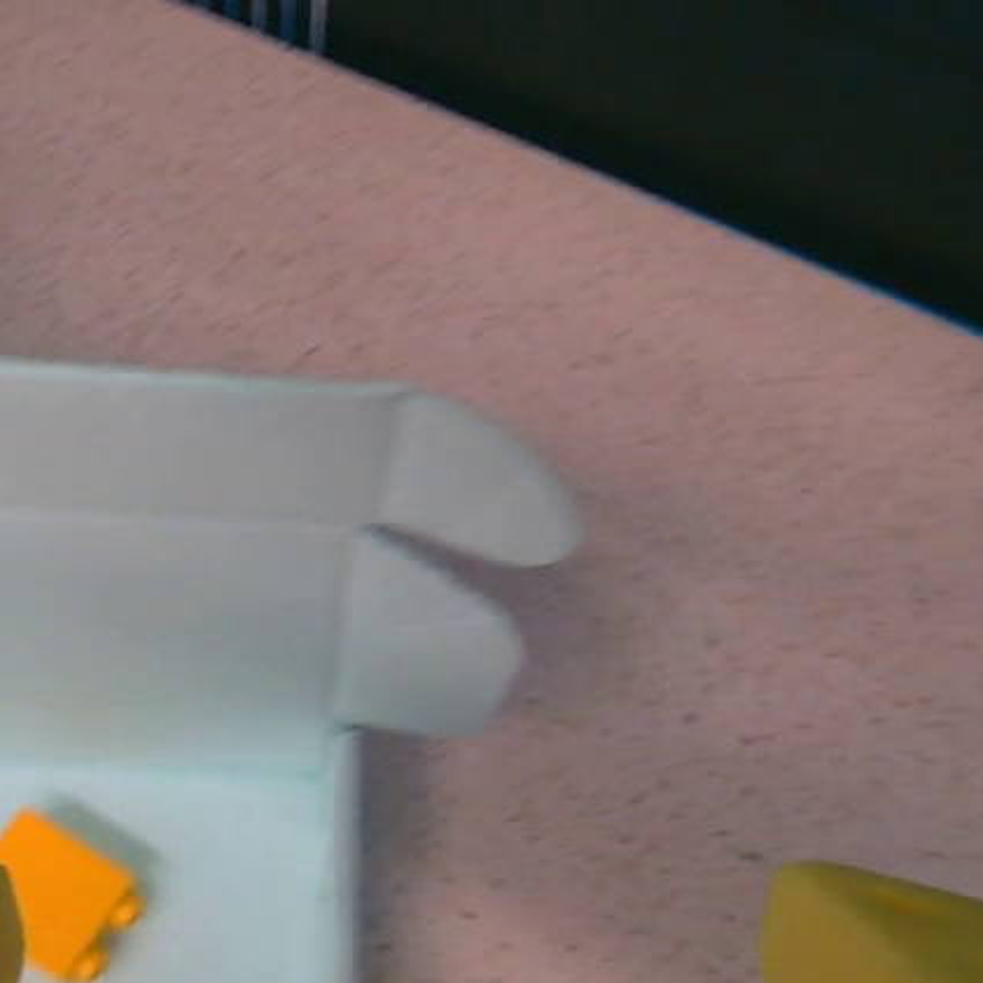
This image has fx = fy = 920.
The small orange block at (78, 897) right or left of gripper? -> left
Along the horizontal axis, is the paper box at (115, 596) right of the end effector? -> no
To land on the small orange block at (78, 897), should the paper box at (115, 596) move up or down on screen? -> down
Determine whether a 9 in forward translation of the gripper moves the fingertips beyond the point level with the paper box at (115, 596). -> yes
